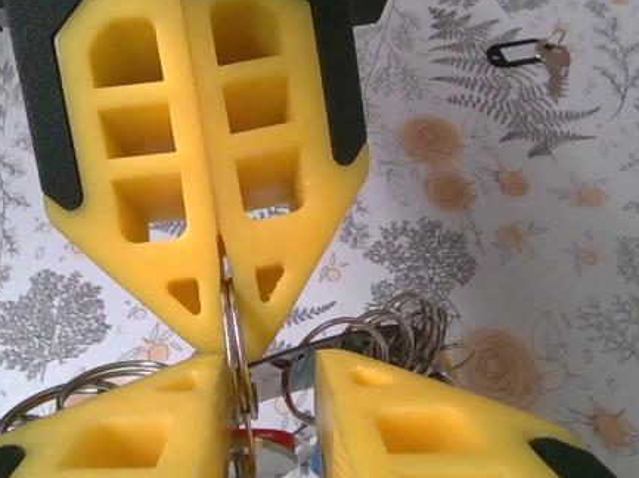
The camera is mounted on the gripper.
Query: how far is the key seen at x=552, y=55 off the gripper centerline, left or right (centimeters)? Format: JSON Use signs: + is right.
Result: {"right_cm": 20.9}
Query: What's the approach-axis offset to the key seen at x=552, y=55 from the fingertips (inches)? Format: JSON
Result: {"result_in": 13.3}
